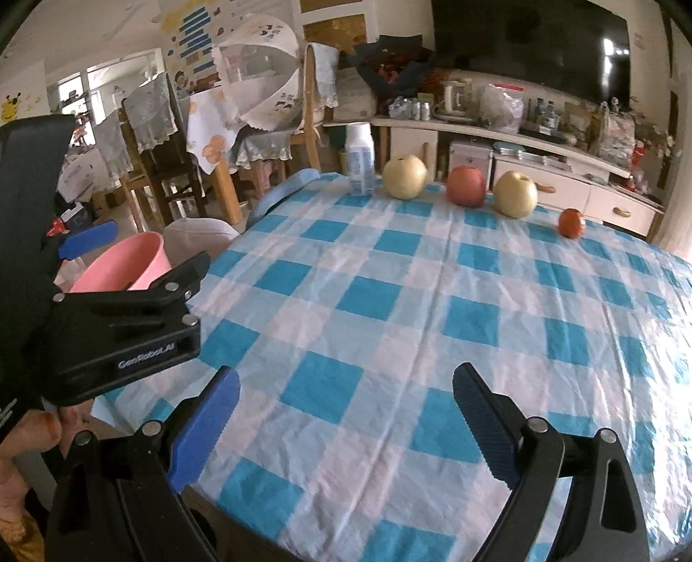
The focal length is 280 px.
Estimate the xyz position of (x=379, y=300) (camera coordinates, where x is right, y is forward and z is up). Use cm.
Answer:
(3.5, 29.5, -2.0)

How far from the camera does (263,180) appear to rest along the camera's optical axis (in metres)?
1.767

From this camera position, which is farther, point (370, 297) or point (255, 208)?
point (255, 208)

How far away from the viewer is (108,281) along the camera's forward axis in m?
0.378

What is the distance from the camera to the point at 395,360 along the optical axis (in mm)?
236

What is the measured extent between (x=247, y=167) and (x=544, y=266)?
1.598m

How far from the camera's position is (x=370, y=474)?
16.2cm

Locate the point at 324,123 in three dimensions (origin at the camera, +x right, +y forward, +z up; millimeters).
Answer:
(-128, 1471, 930)

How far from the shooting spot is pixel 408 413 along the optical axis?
0.197 metres

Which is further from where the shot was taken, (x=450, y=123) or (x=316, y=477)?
(x=450, y=123)

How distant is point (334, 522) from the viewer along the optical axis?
5.34 inches

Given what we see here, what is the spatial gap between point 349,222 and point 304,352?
0.791 ft

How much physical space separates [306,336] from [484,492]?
0.681ft

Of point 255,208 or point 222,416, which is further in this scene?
point 255,208

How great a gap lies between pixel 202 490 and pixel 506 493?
22.6 centimetres

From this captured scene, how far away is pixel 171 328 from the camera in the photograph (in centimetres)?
9.9

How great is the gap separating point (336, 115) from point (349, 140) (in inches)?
49.55

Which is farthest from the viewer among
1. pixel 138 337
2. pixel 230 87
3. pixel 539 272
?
pixel 230 87

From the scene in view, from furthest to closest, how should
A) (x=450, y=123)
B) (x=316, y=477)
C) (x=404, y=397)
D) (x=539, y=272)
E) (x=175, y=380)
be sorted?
(x=450, y=123), (x=539, y=272), (x=175, y=380), (x=404, y=397), (x=316, y=477)

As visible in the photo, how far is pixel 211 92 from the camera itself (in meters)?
1.018

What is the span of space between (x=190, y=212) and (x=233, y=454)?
6.032 feet

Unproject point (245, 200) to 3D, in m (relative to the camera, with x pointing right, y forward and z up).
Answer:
(-0.650, 1.700, 0.529)

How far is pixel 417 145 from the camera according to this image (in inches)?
51.07
